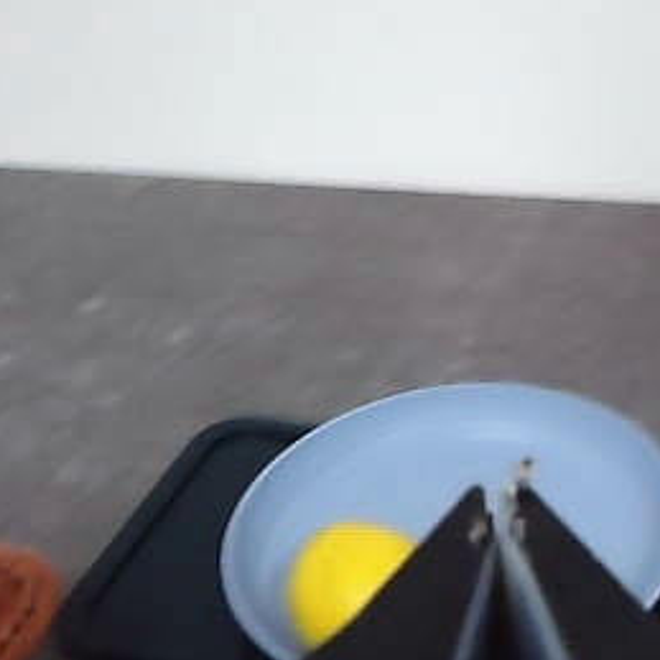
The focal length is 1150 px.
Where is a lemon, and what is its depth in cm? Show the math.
Location: (340, 566)
Edge pixels: (294, 620), (379, 525)
Span in the image = √((379 − 294)² + (620 − 525)²) = 127 px
Real span ≈ 4.7 cm
Distance from the camera = focal length × real span / span in the image = 1150 × 4.7 / 127 = 42.6 cm
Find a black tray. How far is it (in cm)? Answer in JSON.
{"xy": [149, 610], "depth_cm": 49.7}
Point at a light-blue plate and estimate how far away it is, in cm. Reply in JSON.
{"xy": [391, 462], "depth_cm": 55.3}
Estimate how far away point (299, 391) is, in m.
0.641
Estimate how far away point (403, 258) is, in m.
0.767
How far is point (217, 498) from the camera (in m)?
0.559
